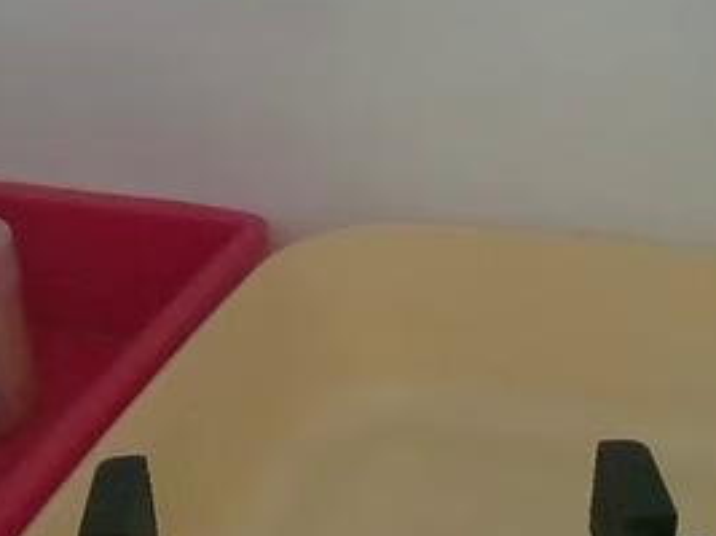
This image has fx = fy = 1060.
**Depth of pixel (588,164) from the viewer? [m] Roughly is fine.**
0.40m.

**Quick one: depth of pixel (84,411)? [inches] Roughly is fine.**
12in.

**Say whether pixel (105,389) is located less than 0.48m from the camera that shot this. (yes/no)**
Yes.

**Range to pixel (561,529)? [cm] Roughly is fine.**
37cm.

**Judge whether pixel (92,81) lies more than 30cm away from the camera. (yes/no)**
Yes.

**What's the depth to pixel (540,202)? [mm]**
413mm.

